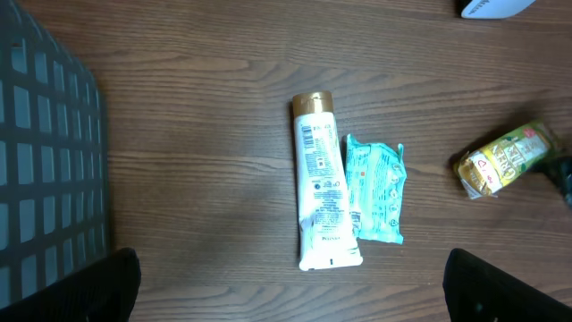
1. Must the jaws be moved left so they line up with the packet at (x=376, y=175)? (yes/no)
no
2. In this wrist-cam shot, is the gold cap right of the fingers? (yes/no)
yes
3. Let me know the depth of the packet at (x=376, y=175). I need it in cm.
36 cm
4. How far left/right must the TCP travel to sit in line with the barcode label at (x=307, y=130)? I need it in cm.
right: 2 cm
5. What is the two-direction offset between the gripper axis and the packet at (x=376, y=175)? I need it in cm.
right: 11 cm, then down: 10 cm
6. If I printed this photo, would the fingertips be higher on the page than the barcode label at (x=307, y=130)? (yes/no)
no
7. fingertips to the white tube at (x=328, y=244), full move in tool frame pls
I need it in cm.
right: 5 cm, then down: 16 cm, then forward: 19 cm
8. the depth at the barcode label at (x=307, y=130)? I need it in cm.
33 cm
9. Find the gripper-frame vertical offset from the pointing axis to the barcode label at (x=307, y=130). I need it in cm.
down: 4 cm
